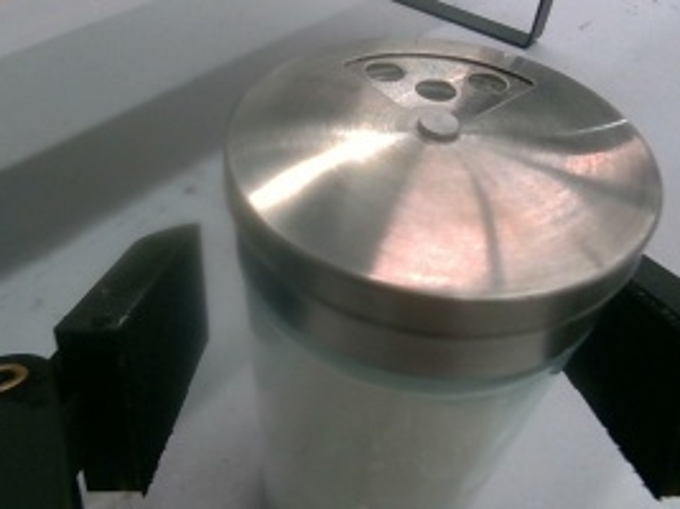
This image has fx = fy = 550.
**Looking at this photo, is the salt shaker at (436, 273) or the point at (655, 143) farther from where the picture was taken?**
The point at (655, 143).

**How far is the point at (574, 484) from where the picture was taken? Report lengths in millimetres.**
140 mm.

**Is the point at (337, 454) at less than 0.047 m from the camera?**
No.

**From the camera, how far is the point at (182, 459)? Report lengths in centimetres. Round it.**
14 cm.

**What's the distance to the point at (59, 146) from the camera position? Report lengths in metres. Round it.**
0.22 m.

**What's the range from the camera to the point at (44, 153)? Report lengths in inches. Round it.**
8 in.

